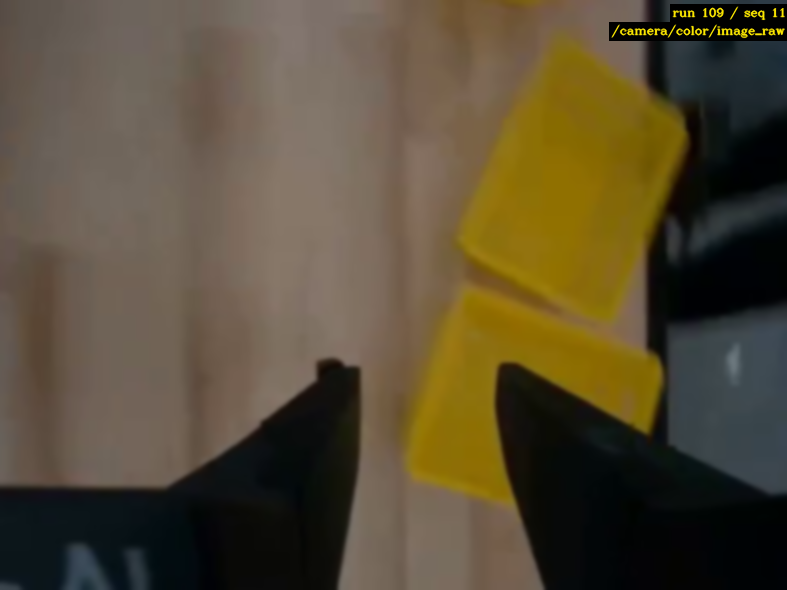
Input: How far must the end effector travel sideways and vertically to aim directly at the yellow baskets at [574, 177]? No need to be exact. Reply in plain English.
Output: Relative to where the gripper currently aims, the yellow baskets at [574, 177] lies 13 cm to the right and 1 cm up.
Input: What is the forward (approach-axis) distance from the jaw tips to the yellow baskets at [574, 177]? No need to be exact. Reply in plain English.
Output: The remaining forward travel before the fingers are even with the yellow baskets at [574, 177] is 32 cm.
